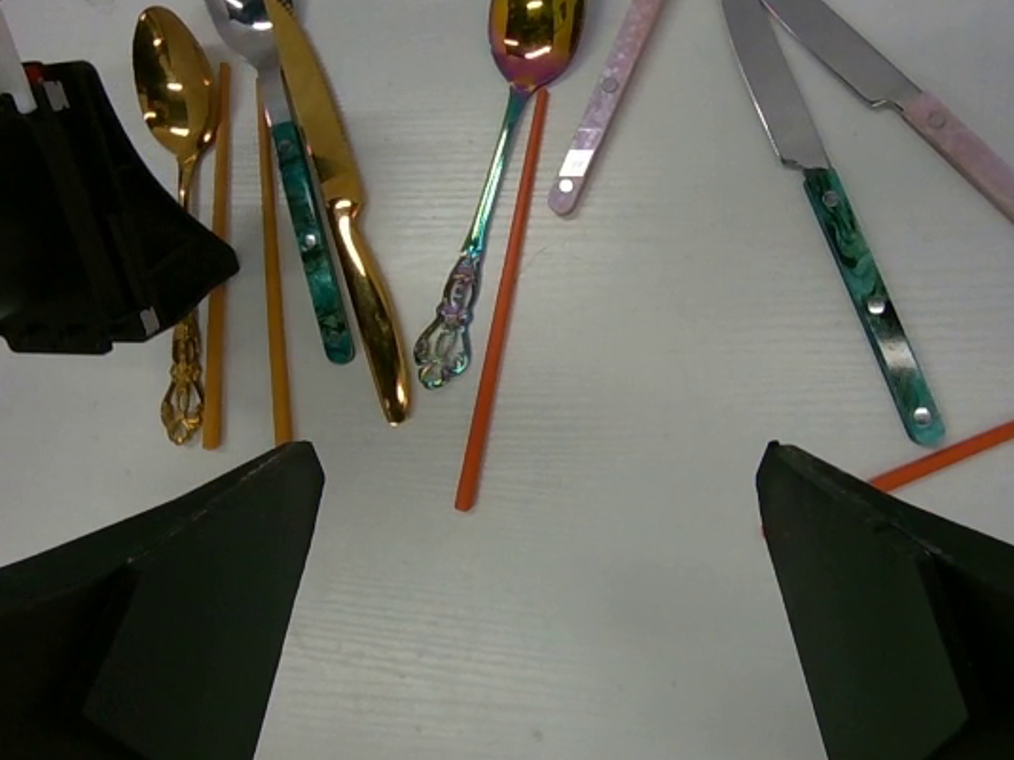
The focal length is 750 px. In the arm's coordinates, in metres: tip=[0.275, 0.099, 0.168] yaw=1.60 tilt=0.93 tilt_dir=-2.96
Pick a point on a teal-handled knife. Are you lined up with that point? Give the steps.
Teal-handled knife: at (844, 245)
Spot straight below the gripper: (622, 426)
Error right in the picture ~ 0.089 m
Error up in the picture ~ 0.070 m
Picture right, in the arm's axes = (cos(yaw), sin(yaw)) = (cos(1.60), sin(1.60)) = (-0.029, 1.000)
Picture up, in the arm's axes = (-sin(yaw), cos(yaw)) = (-1.000, -0.029)
Move = error right * picture right + error up * picture up = 0.089 * (-0.029, 1.000) + 0.070 * (-1.000, -0.029) = (-0.073, 0.087) m
Goal = tip + move = (0.275, 0.099) + (-0.073, 0.087) = (0.202, 0.186) m
Distance to move = sqrt((-0.073)**2 + 0.087**2) = 0.114 m
Lined up (within 0.02 m)? 0.114 >= 0.02, so no
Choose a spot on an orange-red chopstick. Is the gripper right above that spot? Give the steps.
Orange-red chopstick: at (501, 302)
Spot straight below the gripper: (622, 426)
Error right in the picture ~ -0.051 m
Error up in the picture ~ 0.055 m
Picture right, in the arm's axes = (cos(yaw), sin(yaw)) = (cos(1.60), sin(1.60)) = (-0.029, 1.000)
Picture up, in the arm's axes = (-sin(yaw), cos(yaw)) = (-1.000, -0.029)
Move = error right * picture right + error up * picture up = -0.051 * (-0.029, 1.000) + 0.055 * (-1.000, -0.029) = (-0.054, -0.053) m
Goal = tip + move = (0.275, 0.099) + (-0.054, -0.053) = (0.221, 0.046) m
Distance to move = sqrt((-0.054)**2 + (-0.053)**2) = 0.076 m
Lined up (within 0.02 m)? 0.076 >= 0.02, so no
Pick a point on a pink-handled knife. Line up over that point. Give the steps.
Pink-handled knife: at (995, 167)
Spot straight below the gripper: (622, 426)
Error right in the picture ~ 0.145 m
Error up in the picture ~ 0.098 m
Picture right, in the arm's axes = (cos(yaw), sin(yaw)) = (cos(1.60), sin(1.60)) = (-0.029, 1.000)
Picture up, in the arm's axes = (-sin(yaw), cos(yaw)) = (-1.000, -0.029)
Move = error right * picture right + error up * picture up = 0.145 * (-0.029, 1.000) + 0.098 * (-1.000, -0.029) = (-0.102, 0.142) m
Goal = tip + move = (0.275, 0.099) + (-0.102, 0.142) = (0.173, 0.241) m
Distance to move = sqrt((-0.102)**2 + 0.142**2) = 0.175 m
Lined up before the move (within 0.02 m)? 0.175 >= 0.02, so no
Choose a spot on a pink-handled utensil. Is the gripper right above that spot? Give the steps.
Pink-handled utensil: at (618, 84)
Spot straight below the gripper: (622, 426)
Error right in the picture ~ 0.002 m
Error up in the picture ~ 0.144 m
Picture right, in the arm's axes = (cos(yaw), sin(yaw)) = (cos(1.60), sin(1.60)) = (-0.029, 1.000)
Picture up, in the arm's axes = (-sin(yaw), cos(yaw)) = (-1.000, -0.029)
Move = error right * picture right + error up * picture up = 0.002 * (-0.029, 1.000) + 0.144 * (-1.000, -0.029) = (-0.144, -0.002) m
Goal = tip + move = (0.275, 0.099) + (-0.144, -0.002) = (0.131, 0.097) m
Distance to move = sqrt((-0.144)**2 + (-0.002)**2) = 0.144 m
Lined up (within 0.02 m)? 0.144 >= 0.02, so no
